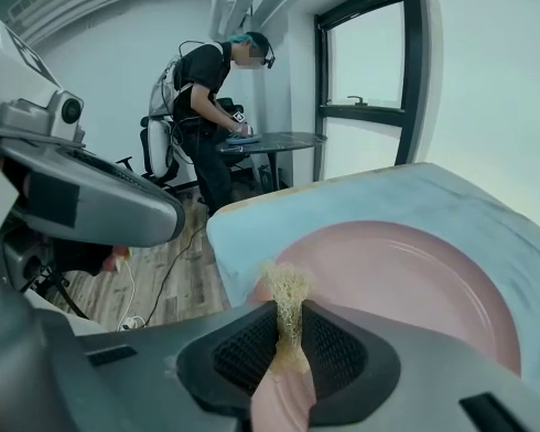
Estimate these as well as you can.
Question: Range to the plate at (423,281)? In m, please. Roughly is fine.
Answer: ~0.13 m

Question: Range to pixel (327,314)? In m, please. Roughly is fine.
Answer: ~0.08 m

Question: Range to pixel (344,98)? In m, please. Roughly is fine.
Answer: ~1.14 m

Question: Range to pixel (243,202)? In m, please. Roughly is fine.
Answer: ~0.32 m

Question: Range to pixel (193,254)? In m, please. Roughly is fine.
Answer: ~1.28 m

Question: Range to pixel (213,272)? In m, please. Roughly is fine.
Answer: ~1.11 m

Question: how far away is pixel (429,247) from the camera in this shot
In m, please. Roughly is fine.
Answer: ~0.15 m

